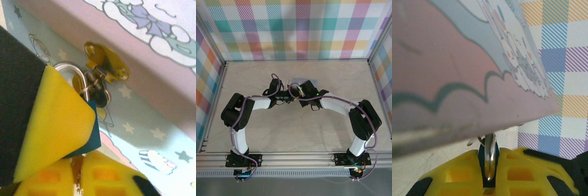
The thin key @ column 77, row 169 lies roughly 1.6 centimetres from the fingertips.
The side-to-side move that centers the gripper on the padlock @ column 94, row 132 is 0.8 centimetres to the right.
